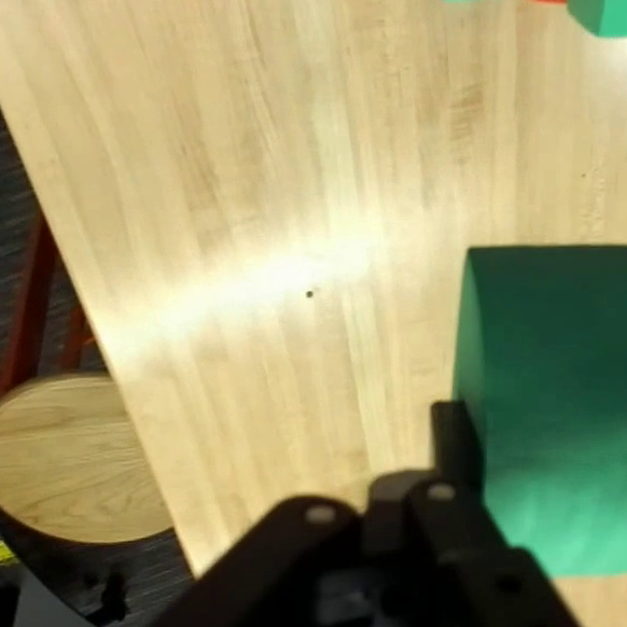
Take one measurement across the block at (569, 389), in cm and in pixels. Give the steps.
Real span ≈ 6.6 cm
Opposite edges: (569, 246), (569, 576)
Span in the image = 576 − 246 = 330 px
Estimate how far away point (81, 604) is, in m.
2.155
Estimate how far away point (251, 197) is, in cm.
61.7
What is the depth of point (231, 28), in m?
0.541
